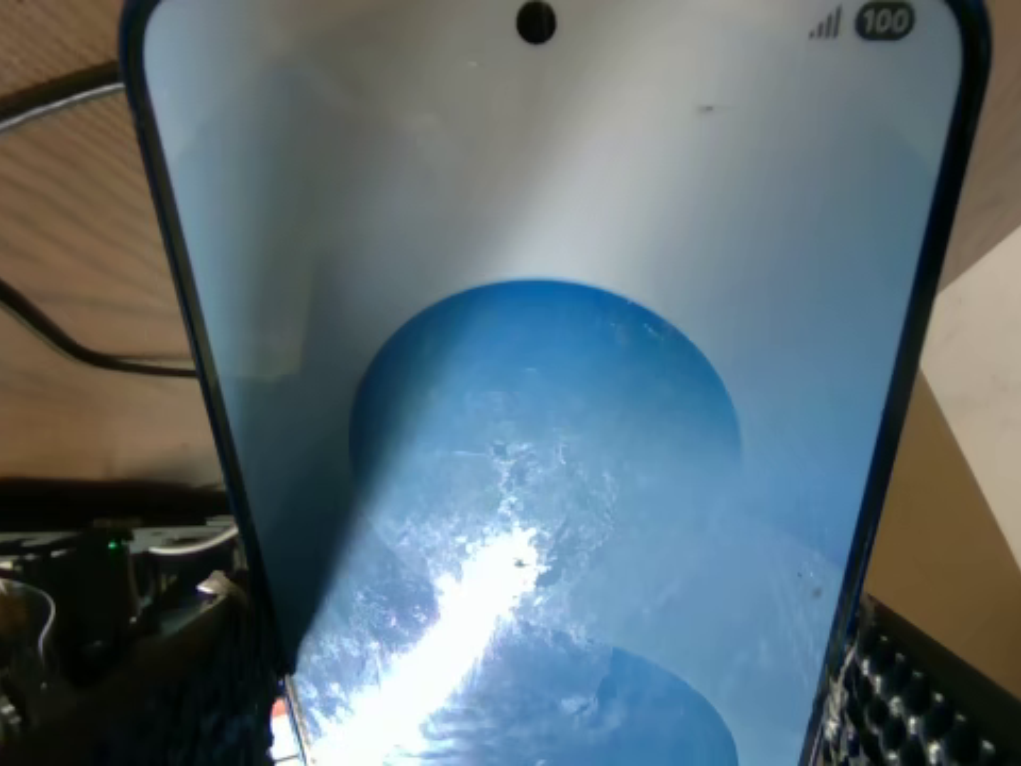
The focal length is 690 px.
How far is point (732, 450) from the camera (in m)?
0.074
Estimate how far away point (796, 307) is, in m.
0.068
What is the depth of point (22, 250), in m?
0.209
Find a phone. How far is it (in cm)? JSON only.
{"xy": [556, 222], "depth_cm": 6.6}
